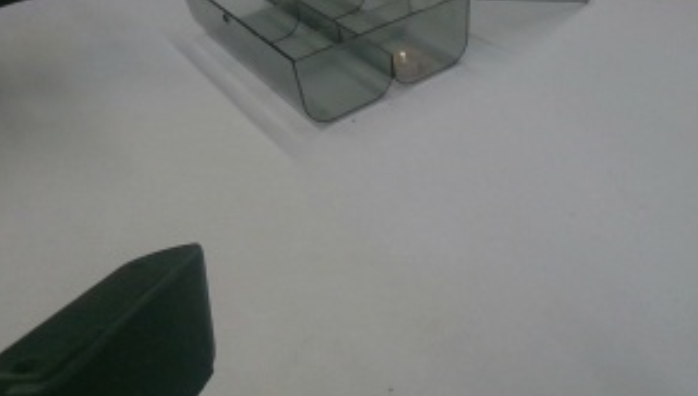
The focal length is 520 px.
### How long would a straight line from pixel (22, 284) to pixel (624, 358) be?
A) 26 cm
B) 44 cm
A

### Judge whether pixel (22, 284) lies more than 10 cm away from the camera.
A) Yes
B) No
A

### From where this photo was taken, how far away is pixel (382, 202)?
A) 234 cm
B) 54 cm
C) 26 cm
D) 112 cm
C

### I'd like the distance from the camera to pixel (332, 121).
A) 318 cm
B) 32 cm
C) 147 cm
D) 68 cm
B

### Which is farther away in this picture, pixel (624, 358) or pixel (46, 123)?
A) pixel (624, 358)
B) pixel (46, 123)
B

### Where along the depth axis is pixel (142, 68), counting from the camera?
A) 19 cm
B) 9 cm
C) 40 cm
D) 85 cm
C

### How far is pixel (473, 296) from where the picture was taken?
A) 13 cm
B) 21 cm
B

